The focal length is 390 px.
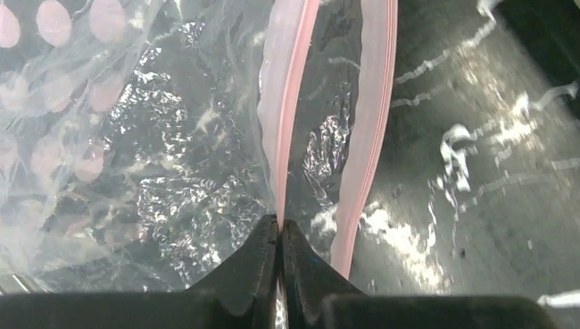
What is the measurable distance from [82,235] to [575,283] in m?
0.295

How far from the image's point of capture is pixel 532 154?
6.96 inches

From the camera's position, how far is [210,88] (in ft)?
0.701

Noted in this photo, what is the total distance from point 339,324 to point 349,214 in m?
0.180

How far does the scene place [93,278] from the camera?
0.274 metres

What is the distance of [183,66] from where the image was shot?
0.214m

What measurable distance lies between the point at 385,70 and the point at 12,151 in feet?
0.798

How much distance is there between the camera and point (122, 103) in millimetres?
229

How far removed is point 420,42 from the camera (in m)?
0.178

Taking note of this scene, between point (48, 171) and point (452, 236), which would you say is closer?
point (452, 236)

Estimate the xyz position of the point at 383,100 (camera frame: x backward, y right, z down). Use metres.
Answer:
(-0.189, 0.045, -0.031)

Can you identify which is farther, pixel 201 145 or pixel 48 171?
pixel 48 171

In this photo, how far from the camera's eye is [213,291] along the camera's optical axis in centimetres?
7.6

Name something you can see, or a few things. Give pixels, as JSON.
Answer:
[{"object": "clear zip-top bag", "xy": [92, 142]}]

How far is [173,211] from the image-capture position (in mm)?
241

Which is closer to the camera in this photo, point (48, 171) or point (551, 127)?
point (551, 127)

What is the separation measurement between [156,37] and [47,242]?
172 mm

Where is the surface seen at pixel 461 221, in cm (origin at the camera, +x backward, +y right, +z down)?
(-19.3, 8.6, 2.9)
